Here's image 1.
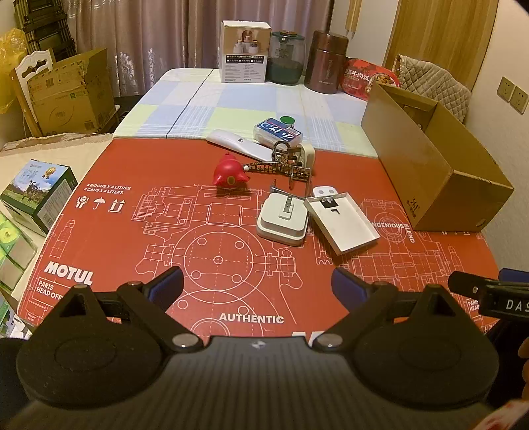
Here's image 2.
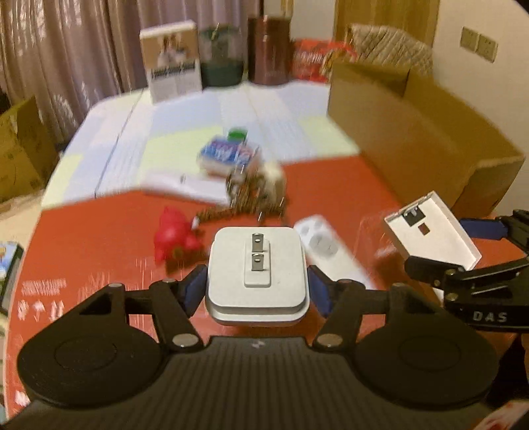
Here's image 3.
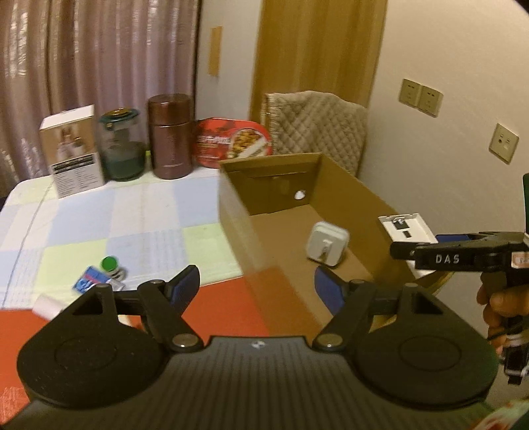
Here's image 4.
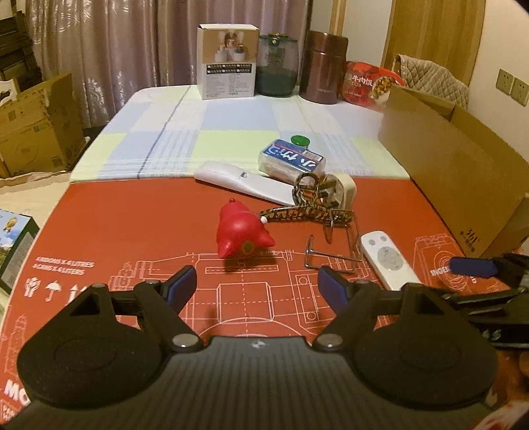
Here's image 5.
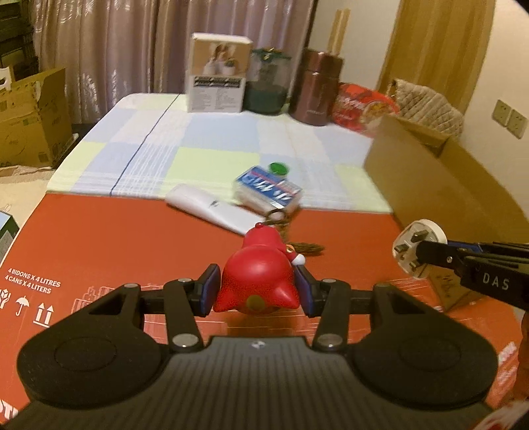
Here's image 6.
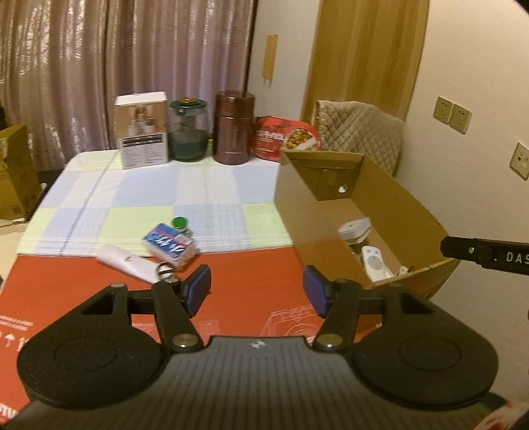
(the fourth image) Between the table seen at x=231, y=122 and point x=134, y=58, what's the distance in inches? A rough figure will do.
about 49 in

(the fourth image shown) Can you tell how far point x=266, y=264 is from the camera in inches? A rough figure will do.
about 9 in

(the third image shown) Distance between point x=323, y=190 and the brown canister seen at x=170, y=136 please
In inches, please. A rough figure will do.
about 14 in

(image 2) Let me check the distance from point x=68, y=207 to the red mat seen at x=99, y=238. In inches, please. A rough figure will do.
about 4 in

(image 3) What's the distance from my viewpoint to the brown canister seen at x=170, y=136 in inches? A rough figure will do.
about 21 in

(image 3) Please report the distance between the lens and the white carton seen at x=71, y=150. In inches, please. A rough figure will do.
about 17 in

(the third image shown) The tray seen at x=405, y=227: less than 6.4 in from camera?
no

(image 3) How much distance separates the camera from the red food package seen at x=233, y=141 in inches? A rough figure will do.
about 24 in

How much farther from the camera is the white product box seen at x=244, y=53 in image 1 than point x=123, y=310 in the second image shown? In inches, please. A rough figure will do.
21 in

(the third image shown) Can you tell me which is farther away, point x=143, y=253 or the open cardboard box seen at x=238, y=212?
point x=143, y=253

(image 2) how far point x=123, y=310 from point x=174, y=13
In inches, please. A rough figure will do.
about 61 in

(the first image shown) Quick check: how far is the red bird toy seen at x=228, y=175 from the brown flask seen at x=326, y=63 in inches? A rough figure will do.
about 21 in

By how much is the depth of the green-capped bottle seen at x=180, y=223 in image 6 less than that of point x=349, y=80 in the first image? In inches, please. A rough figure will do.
10 in

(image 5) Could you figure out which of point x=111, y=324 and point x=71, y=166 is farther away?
point x=71, y=166

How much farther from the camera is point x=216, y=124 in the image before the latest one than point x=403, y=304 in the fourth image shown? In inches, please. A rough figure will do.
17 in

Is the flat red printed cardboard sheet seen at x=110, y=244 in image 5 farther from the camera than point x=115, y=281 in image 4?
yes

